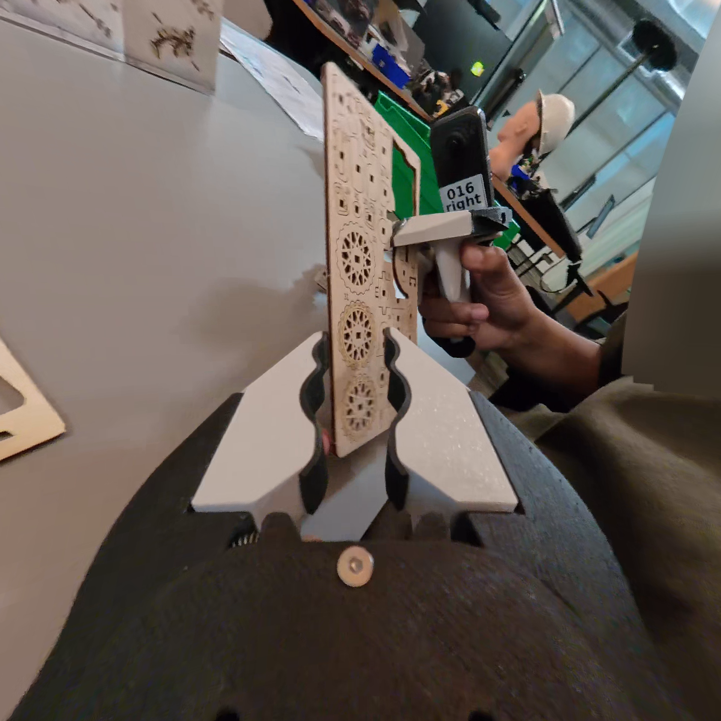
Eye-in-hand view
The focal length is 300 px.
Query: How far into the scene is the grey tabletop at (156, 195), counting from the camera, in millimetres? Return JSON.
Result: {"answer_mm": 213}
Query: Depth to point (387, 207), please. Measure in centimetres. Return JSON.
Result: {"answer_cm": 16.2}
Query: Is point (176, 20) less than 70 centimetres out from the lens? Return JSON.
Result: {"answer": true}
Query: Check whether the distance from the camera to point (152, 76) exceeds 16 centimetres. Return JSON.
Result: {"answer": true}
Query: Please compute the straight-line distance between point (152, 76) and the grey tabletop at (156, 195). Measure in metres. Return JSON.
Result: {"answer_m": 0.190}
